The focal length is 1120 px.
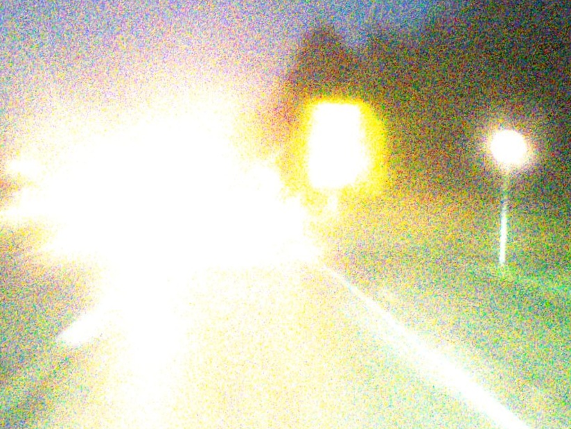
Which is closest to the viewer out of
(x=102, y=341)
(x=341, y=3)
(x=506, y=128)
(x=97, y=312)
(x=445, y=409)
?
(x=445, y=409)

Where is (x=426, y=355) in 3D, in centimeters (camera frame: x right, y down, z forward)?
(130, 124, 1040)

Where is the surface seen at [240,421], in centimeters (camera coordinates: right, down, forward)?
(-30, 132, 755)

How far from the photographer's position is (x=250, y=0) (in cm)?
5559

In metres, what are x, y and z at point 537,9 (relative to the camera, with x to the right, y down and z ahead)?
(4.99, -3.88, 22.19)

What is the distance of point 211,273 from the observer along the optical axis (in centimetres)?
1920

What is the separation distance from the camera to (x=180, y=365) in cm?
979

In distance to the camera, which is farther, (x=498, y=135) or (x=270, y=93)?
(x=270, y=93)

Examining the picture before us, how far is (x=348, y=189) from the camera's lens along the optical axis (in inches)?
2227

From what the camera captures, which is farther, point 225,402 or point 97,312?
point 97,312

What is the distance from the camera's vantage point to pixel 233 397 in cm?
832

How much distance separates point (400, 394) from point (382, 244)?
4824 cm

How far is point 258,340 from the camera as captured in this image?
1137 centimetres

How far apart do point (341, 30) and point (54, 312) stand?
1722 inches

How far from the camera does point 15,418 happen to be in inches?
299

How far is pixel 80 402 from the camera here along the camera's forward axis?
26.5 feet

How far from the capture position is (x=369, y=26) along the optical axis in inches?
2201

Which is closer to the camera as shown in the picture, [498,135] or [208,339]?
[208,339]

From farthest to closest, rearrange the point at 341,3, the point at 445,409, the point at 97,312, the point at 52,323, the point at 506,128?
the point at 341,3 → the point at 506,128 → the point at 97,312 → the point at 52,323 → the point at 445,409

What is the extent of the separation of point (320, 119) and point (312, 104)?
78 cm

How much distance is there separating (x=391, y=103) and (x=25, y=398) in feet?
161

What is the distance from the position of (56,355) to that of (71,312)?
404 centimetres

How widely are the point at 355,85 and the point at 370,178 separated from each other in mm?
4508
